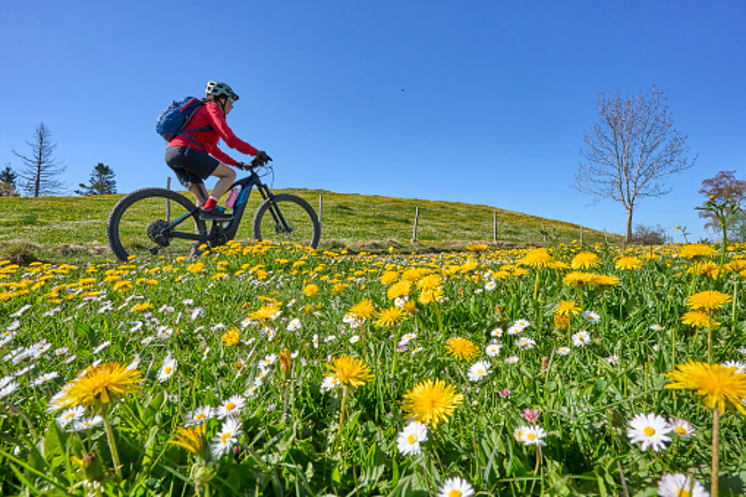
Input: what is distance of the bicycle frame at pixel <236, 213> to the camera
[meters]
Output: 3.838 meters from the camera.
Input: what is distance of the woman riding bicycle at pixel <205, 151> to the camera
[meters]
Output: 3.508 meters from the camera.
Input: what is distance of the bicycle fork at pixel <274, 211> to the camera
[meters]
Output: 4.317 meters from the camera.
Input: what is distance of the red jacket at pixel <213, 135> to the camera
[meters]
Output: 3.545 meters from the camera.
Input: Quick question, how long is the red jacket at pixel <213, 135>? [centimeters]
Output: About 59.7 centimeters.
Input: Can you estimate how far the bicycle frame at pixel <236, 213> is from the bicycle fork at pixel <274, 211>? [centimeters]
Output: Roughly 53.4 centimeters in a straight line.
